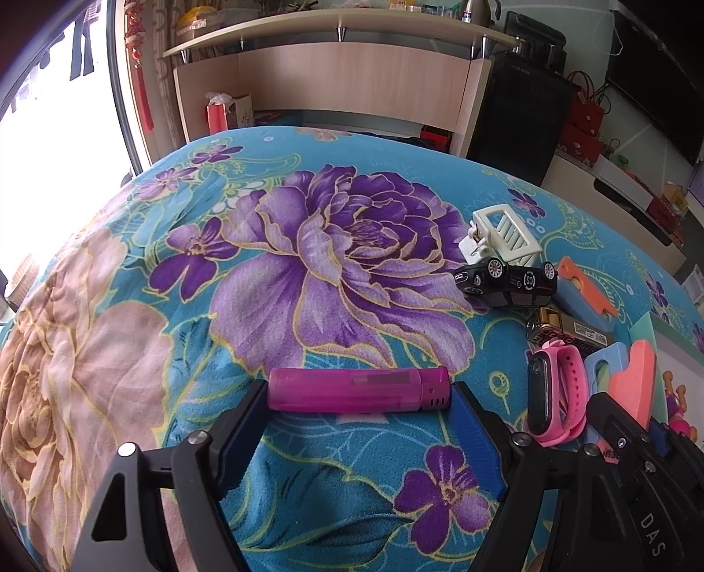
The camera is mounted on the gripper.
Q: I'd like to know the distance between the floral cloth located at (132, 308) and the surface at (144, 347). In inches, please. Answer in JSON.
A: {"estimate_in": 1.4}
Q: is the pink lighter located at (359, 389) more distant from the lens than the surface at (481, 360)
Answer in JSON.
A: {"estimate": false}
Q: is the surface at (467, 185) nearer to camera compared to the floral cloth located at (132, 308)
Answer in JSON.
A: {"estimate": false}
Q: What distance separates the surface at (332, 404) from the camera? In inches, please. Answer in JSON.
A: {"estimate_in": 4.3}
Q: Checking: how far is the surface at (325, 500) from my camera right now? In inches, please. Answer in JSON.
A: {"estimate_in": 3.5}
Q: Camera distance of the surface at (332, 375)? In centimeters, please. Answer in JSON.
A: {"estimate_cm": 11.4}
